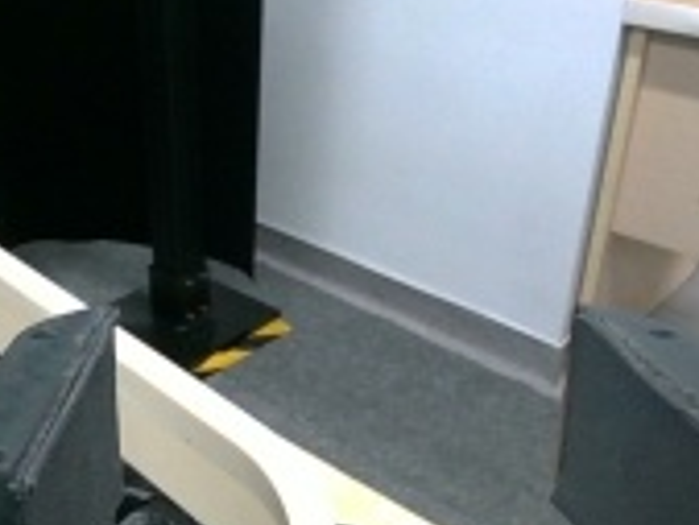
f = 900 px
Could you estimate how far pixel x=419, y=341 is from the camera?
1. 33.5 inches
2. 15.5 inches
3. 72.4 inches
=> 3
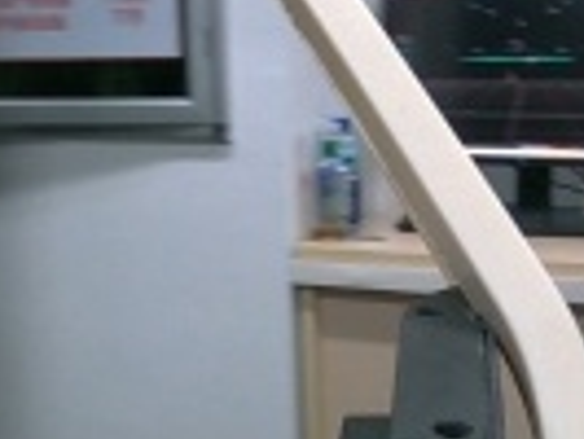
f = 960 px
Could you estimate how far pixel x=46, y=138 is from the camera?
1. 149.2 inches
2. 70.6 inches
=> 2
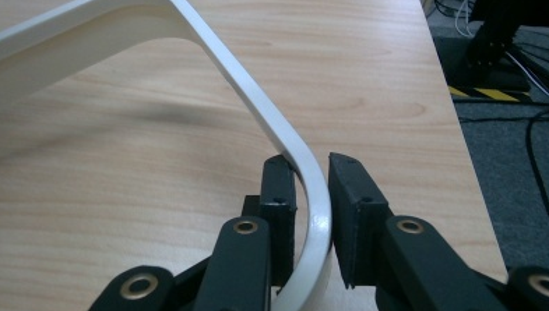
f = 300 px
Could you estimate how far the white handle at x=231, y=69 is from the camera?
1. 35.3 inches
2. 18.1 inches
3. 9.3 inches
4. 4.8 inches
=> 4
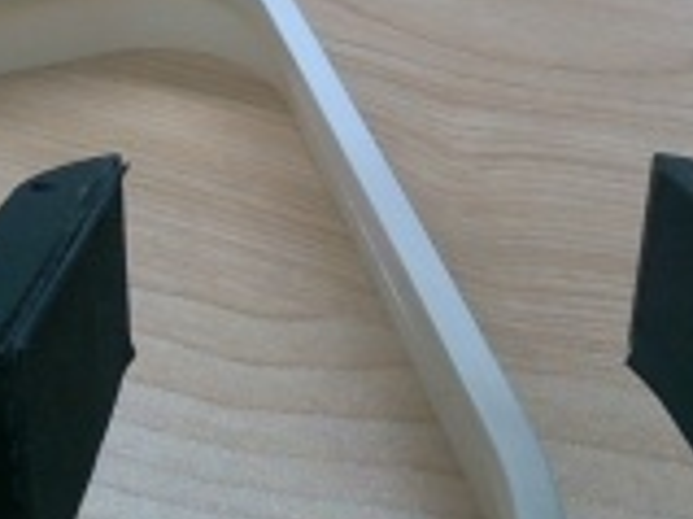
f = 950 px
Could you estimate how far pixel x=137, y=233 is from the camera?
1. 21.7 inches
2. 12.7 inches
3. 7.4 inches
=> 3
